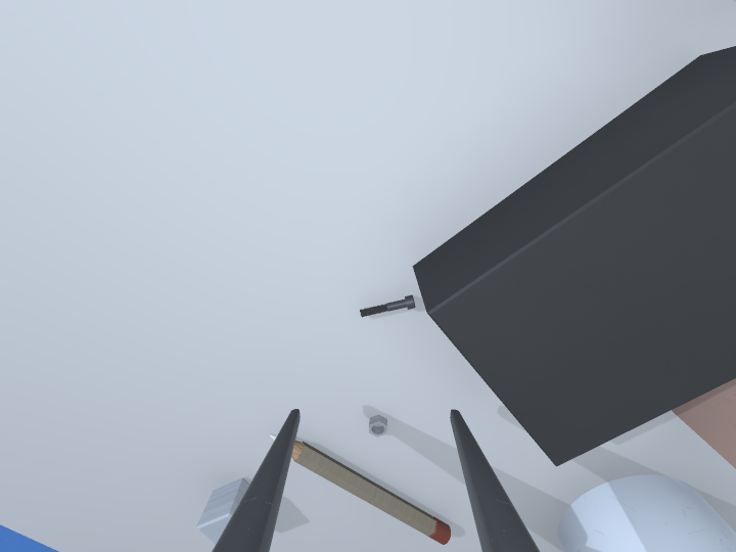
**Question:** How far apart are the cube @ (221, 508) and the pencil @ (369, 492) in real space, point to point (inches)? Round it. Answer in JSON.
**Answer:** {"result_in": 3}

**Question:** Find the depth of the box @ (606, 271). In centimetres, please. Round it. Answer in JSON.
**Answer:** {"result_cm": 10}

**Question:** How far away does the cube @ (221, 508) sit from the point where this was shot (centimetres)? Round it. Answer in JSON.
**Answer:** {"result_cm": 19}

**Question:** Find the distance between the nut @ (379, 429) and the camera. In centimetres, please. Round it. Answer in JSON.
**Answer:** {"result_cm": 19}

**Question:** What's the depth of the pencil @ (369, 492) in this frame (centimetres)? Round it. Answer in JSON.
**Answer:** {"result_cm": 19}

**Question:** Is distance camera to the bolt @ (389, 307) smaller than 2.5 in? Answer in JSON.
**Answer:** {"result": false}

